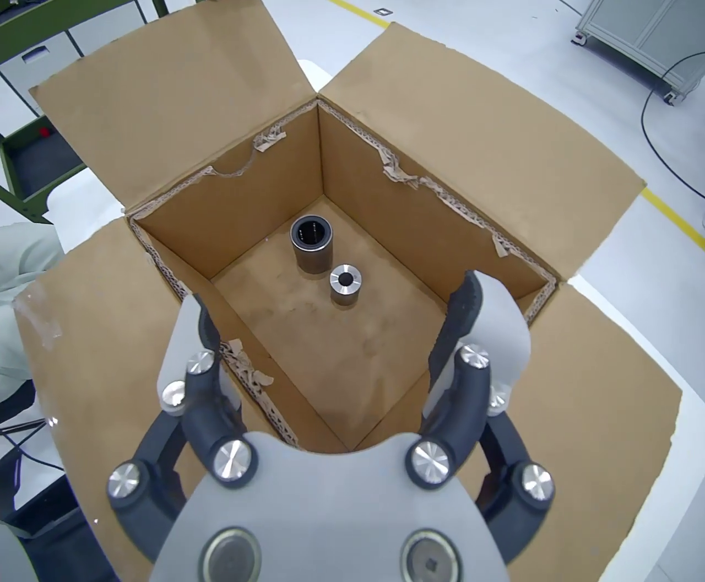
<question>Relative to the camera, where is the cylinder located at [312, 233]? Axes are x forward, y right, z down; units are cm.</question>
<answer>(33.4, -3.7, -5.8)</answer>
